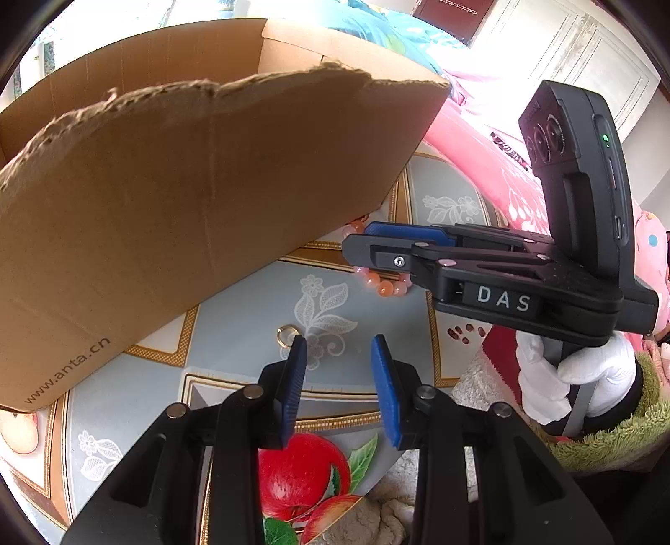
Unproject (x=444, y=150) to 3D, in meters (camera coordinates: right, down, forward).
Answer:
(0.121, -0.145, 0.239)

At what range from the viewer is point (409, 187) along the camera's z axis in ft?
0.648

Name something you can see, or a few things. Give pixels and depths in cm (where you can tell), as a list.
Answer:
- small gold ring (287, 336)
- torn-rimmed cardboard box (189, 189): 5.9 cm
- bracelet (383, 287)

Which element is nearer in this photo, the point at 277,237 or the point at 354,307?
the point at 277,237

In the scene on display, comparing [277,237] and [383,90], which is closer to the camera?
[383,90]

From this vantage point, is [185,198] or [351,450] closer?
[185,198]

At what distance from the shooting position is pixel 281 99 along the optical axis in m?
0.054

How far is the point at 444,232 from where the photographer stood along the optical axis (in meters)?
0.147

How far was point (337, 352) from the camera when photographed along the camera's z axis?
0.125 meters

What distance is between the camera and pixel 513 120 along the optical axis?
0.309 metres

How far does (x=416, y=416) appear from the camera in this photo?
6.8 cm

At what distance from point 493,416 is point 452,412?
0.014 meters

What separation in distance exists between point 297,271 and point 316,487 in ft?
0.367

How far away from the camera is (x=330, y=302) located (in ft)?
0.450

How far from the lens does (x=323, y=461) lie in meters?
0.095

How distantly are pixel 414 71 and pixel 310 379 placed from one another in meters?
0.174

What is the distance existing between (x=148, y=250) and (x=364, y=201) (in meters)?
0.125

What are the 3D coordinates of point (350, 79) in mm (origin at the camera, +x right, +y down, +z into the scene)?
(5, -62, 60)
